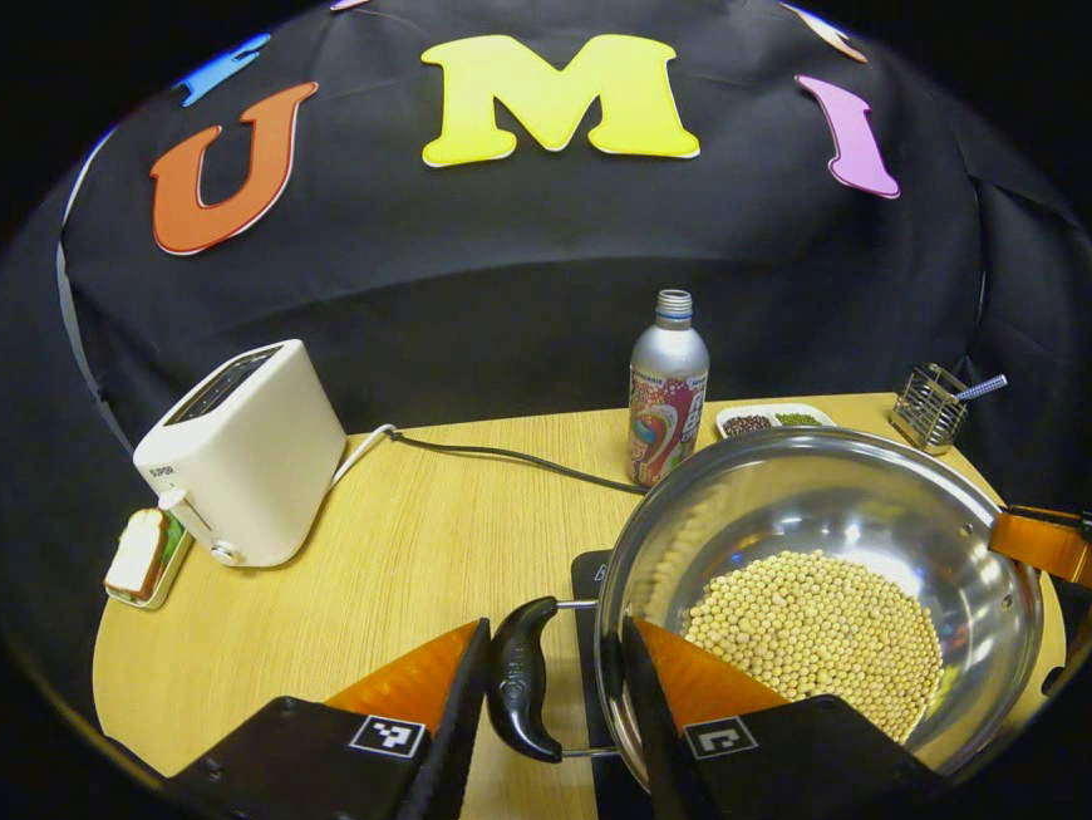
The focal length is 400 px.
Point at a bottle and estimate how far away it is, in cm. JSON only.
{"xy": [668, 372], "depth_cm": 26.9}
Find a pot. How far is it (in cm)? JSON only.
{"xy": [836, 491], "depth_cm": 21.0}
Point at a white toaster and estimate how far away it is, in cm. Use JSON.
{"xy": [239, 456], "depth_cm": 23.2}
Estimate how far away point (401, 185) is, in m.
0.341
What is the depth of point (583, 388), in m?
0.562
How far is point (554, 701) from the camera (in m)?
0.202
